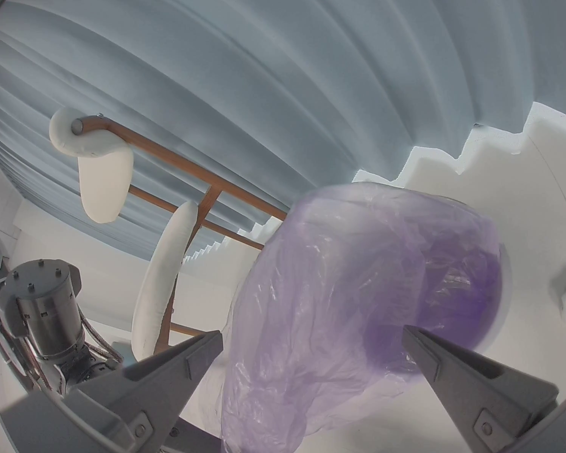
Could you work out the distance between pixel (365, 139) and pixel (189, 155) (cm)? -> Roughly 50.9 centimetres
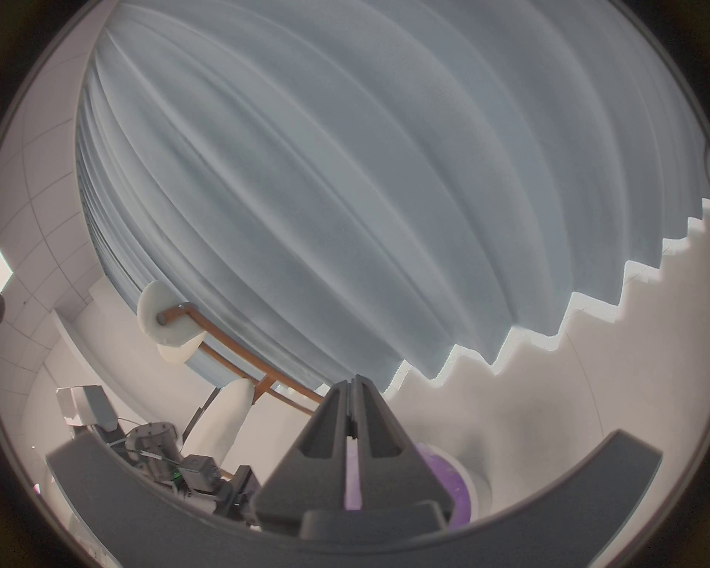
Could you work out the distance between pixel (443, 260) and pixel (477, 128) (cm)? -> Roughly 21.1 centimetres
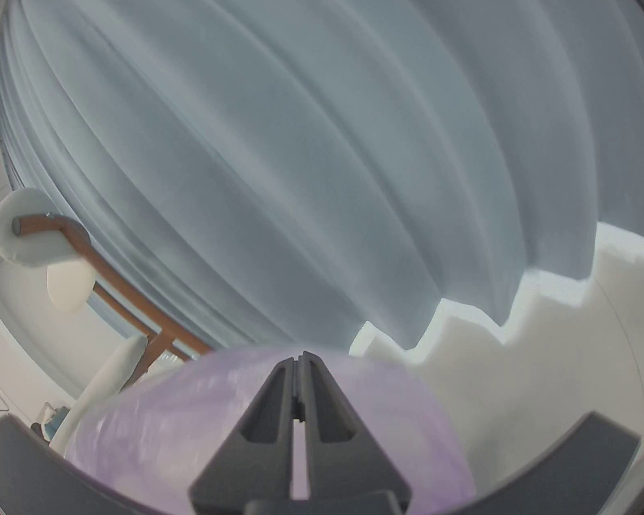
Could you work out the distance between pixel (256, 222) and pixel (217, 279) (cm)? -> Roughly 19.0 centimetres
